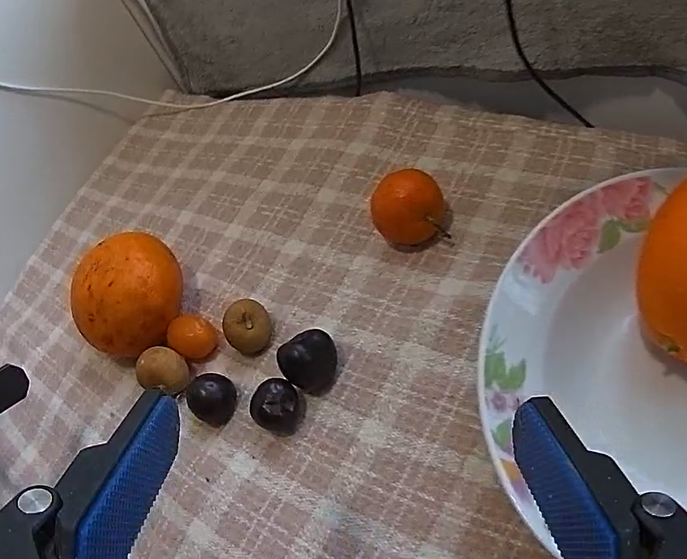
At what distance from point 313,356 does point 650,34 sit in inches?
9.59

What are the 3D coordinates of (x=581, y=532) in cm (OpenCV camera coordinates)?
(4.1, 4.4, 7.2)

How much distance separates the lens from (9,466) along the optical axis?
26.0 cm

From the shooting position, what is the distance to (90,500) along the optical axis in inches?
2.81

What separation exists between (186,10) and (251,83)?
90 mm

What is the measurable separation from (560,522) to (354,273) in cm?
18.8

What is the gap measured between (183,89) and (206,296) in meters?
0.277

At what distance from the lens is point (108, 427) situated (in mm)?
253

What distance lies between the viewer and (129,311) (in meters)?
0.245

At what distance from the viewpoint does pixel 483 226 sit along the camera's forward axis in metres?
0.247

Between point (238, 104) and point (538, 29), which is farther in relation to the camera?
point (238, 104)

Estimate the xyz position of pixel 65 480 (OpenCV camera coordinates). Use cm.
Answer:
(-5.1, 3.7, 7.6)

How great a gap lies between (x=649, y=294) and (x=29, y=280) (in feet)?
1.420

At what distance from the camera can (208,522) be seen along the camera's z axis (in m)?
0.204

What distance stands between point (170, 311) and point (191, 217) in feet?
0.305

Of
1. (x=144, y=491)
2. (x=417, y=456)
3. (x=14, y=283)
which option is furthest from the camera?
(x=14, y=283)

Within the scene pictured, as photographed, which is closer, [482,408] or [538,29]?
[482,408]

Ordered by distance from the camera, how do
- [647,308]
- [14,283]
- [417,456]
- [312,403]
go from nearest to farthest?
1. [647,308]
2. [417,456]
3. [312,403]
4. [14,283]

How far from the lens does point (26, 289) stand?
361mm

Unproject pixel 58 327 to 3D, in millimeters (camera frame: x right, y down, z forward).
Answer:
(-205, 36, 318)

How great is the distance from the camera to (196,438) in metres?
0.234

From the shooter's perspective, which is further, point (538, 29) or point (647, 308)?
point (538, 29)

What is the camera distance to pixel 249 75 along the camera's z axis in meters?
0.409
